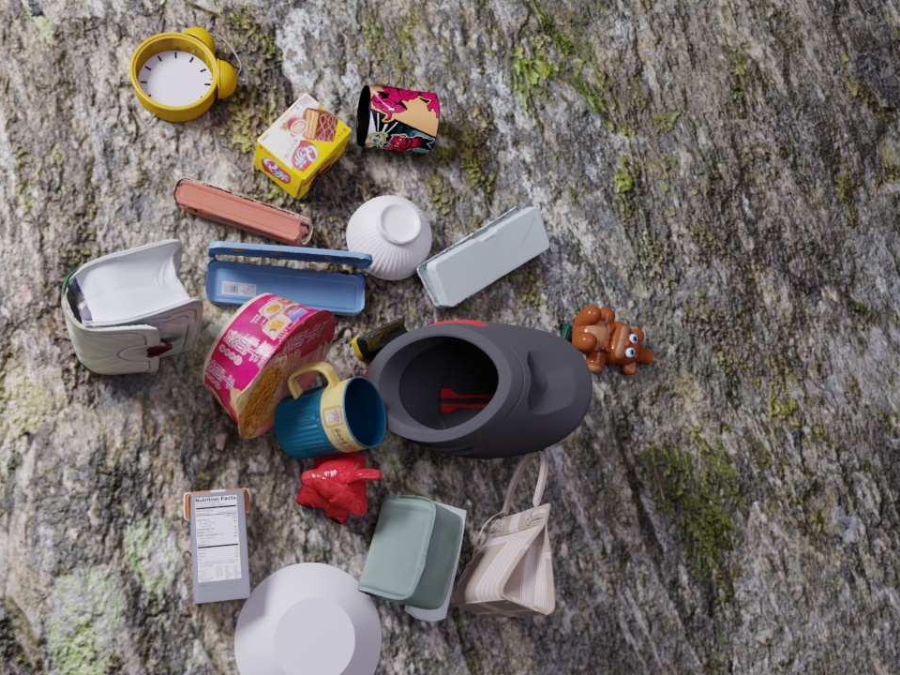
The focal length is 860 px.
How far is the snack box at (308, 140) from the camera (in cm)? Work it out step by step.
Edges: (330, 111), (269, 177)
Physical size ≈ 12.0 cm
Apparent size = sqrt((330 - 269)^2 + (177 - 111)^2) = 90 px
Depth = focal length * physical size / apparent size = 860 * 12.0 / 90 = 114.7 cm
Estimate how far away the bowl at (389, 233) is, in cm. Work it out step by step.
Edges: (345, 237), (432, 238)
Physical size ≈ 11.6 cm
Apparent size = sqrt((432 - 345)^2 + (238 - 237)^2) = 87 px
Depth = focal length * physical size / apparent size = 860 * 11.6 / 87 = 114.7 cm
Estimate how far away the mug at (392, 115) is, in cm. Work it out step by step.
Edges: (356, 115), (440, 115)
Physical size ≈ 11.6 cm
Apparent size = 440 - 356 = 84 px
Depth = focal length * physical size / apparent size = 860 * 11.6 / 84 = 118.8 cm
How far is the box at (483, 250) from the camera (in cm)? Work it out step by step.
Edges: (426, 291), (543, 222)
Physical size ≈ 18.6 cm
Apparent size = sqrt((543 - 426)^2 + (291 - 222)^2) = 136 px
Depth = focal length * physical size / apparent size = 860 * 18.6 / 136 = 117.6 cm
